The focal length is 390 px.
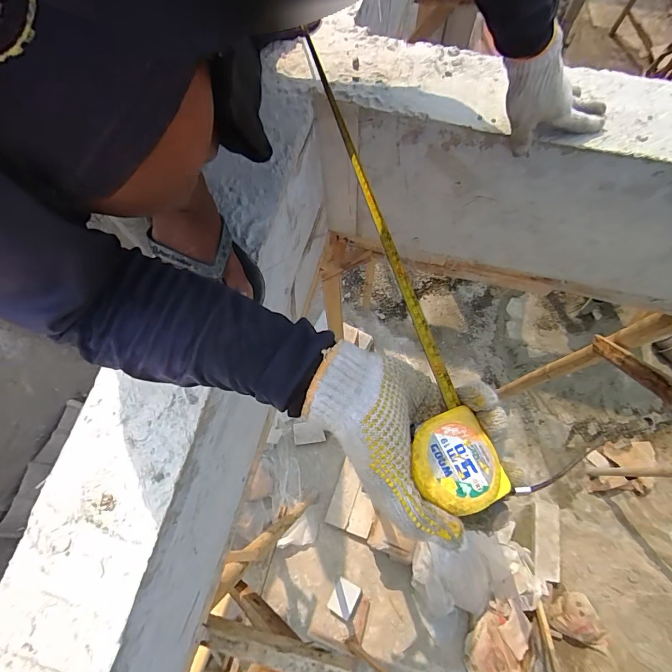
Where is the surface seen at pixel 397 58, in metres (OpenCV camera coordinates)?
(0.097, -0.440, 0.621)

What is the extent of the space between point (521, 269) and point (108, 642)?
3.063 feet

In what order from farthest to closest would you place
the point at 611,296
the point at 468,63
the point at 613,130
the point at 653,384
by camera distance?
the point at 653,384 → the point at 611,296 → the point at 468,63 → the point at 613,130

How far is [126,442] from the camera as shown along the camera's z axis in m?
0.461

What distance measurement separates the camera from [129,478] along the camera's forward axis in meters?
0.448

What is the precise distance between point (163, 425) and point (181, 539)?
0.530 ft

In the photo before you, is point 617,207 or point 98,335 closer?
point 98,335

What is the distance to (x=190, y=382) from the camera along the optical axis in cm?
30.2

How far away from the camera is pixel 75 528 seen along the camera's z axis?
1.425 feet

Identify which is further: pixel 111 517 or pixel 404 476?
pixel 111 517

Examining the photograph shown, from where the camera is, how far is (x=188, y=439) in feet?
1.505

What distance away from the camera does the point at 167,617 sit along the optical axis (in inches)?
20.63

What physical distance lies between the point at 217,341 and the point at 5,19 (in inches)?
7.31

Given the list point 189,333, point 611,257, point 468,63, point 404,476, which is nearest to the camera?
point 404,476

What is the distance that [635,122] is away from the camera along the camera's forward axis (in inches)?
21.72

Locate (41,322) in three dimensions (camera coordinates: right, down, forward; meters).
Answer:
(-0.190, -0.009, 0.252)

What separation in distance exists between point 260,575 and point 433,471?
234.8cm

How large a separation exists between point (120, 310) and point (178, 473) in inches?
9.83

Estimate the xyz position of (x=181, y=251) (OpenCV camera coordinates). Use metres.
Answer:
(-0.189, -0.103, 0.478)

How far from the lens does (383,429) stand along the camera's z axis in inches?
10.02

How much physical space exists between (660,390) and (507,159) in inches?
30.93

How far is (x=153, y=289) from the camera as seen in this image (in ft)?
0.934

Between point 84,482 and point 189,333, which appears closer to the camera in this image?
point 189,333
